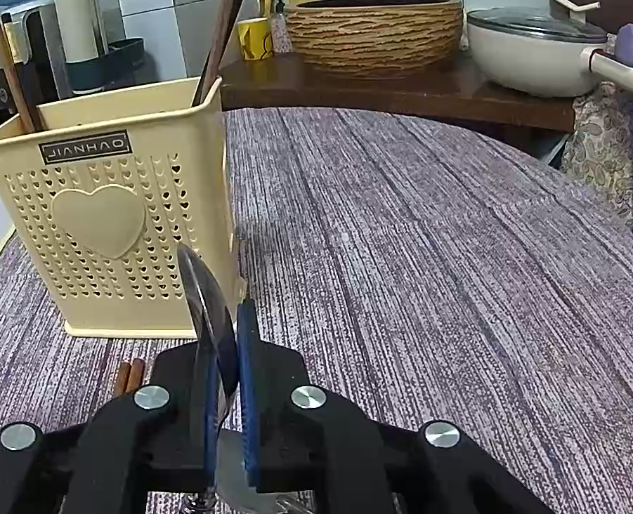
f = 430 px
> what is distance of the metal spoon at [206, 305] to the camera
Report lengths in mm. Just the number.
108
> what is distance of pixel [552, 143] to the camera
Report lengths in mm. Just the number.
665
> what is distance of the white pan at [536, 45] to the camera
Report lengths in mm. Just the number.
565
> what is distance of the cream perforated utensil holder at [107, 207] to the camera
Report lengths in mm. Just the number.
212
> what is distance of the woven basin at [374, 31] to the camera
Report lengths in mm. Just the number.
678
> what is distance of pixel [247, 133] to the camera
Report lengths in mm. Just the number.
574
